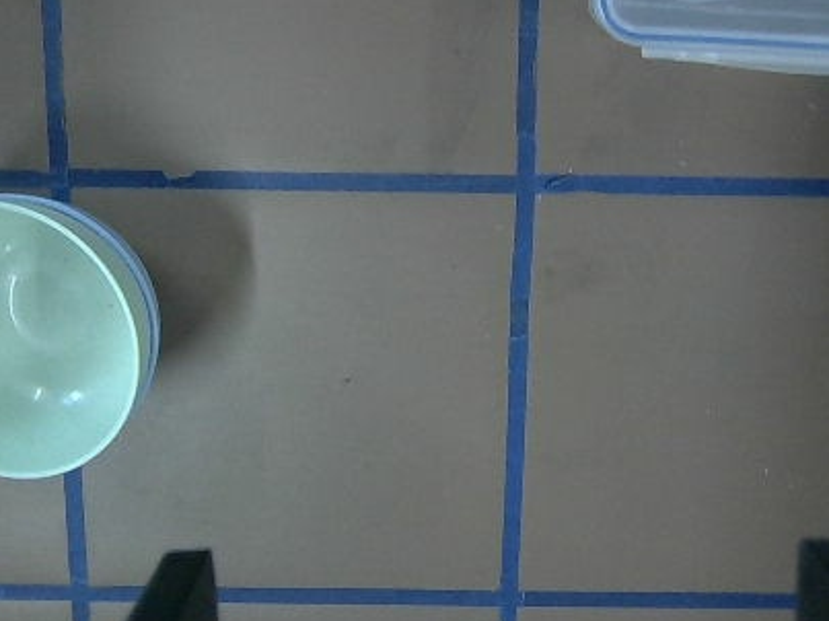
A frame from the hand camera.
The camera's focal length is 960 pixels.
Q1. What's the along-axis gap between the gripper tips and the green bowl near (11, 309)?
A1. 13.3 inches.

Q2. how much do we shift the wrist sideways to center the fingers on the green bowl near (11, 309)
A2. Left by 9.2 inches.

